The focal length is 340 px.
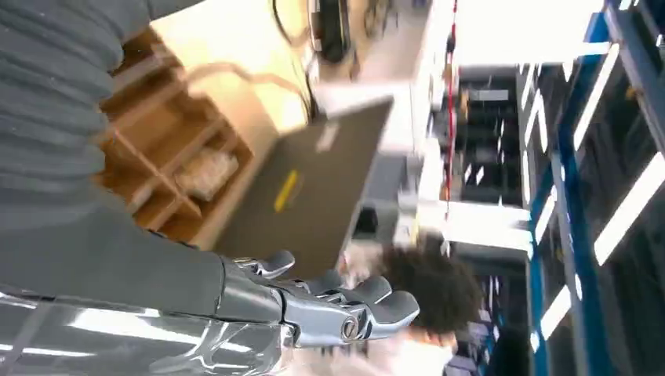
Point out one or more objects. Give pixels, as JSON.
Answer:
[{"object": "laptop", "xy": [313, 189]}]

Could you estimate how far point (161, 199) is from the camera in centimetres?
30.9
